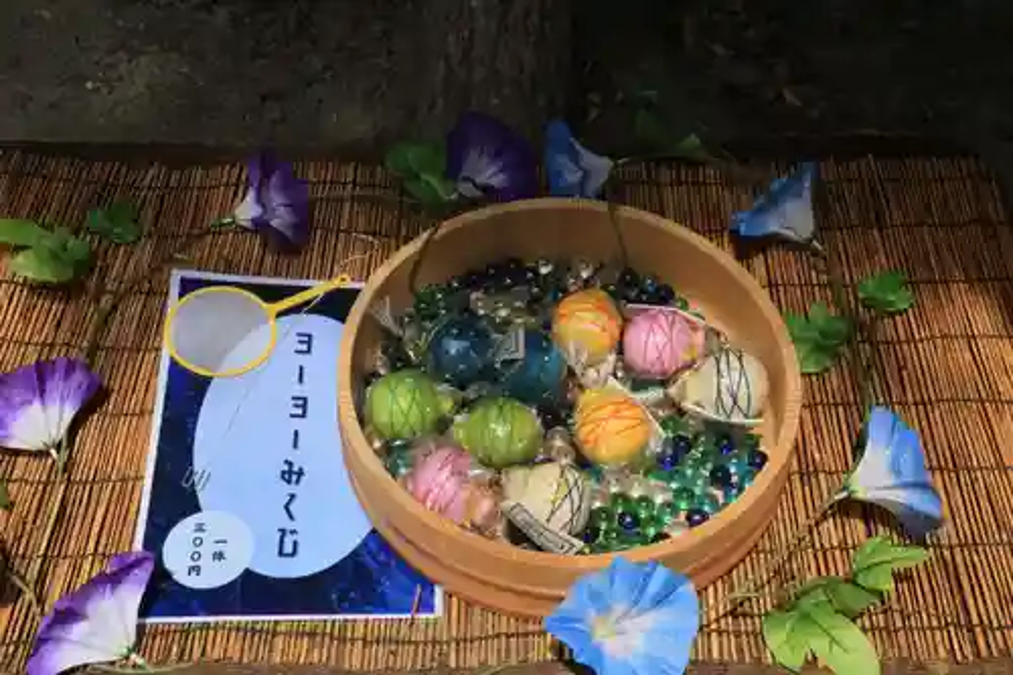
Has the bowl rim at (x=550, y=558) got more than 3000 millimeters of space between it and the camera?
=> No
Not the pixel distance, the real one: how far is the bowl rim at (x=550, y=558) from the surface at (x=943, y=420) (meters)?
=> 0.345 meters
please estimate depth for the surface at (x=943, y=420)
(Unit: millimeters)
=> 1479 millimeters
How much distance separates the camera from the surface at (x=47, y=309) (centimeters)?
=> 151.4 centimeters
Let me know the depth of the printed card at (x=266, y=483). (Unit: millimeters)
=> 1440 millimeters
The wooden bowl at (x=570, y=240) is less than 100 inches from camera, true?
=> Yes
